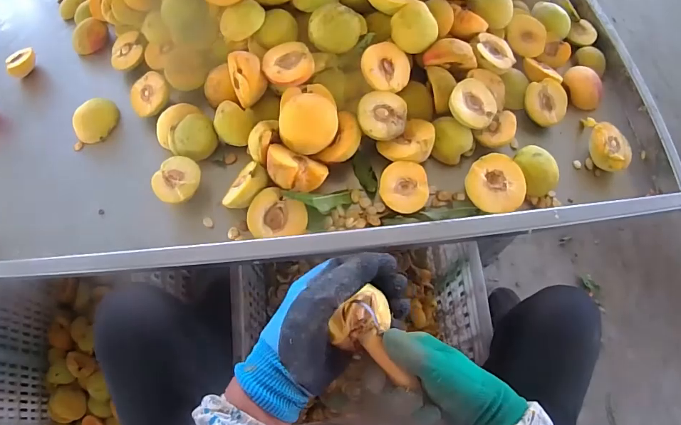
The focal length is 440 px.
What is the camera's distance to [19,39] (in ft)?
2.270

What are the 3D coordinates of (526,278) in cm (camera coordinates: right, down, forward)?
(39.7, 13.8, 86.8)

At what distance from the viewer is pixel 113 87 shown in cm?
60.3

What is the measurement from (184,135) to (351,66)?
22.1 cm

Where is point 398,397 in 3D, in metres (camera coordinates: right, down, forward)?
(0.049, 0.148, 0.329)

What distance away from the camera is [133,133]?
56.8 centimetres

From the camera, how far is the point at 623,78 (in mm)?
553

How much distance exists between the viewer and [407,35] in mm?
498

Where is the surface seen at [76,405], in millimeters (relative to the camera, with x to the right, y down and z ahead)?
(-514, 386, 692)

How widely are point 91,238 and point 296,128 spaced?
0.296 metres

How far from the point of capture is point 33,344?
68.9 cm

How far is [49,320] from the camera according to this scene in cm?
76.0

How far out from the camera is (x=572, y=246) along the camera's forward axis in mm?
894

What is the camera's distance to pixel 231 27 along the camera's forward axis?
49.5cm

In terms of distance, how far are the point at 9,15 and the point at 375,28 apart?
2.847 feet
